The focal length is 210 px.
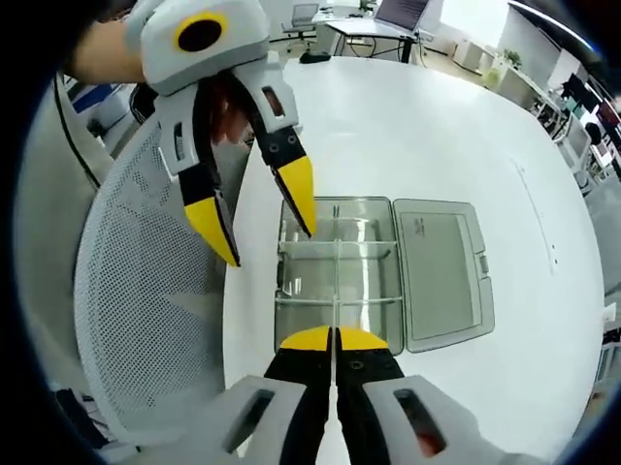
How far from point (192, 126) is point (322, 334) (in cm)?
14.2

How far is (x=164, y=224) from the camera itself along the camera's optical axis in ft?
0.62

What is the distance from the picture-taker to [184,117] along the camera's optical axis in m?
0.09

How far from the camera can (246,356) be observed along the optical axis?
0.19 meters

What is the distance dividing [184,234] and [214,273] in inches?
2.68

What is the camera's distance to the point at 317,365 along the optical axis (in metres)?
0.07

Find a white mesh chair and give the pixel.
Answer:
(145,291)

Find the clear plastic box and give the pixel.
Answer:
(335, 276)

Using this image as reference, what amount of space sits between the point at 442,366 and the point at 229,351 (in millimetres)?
257

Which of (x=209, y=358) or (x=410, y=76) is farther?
(x=410, y=76)

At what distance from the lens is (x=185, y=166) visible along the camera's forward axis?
0.321ft

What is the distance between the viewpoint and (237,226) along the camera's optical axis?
25.7cm

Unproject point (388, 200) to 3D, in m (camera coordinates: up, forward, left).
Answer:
(0.039, 0.212, -0.067)

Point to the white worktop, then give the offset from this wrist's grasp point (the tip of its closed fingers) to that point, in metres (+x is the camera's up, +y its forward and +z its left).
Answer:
(438,126), offset (0.284, 0.209, -0.222)

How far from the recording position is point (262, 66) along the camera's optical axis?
9.4 cm

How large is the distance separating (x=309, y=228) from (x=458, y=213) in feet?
0.67

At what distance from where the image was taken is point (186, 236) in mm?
217

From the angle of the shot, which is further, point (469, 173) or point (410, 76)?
point (410, 76)

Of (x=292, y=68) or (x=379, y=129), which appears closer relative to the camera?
(x=379, y=129)

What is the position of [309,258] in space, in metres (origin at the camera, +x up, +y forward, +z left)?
(-0.026, 0.234, 0.020)
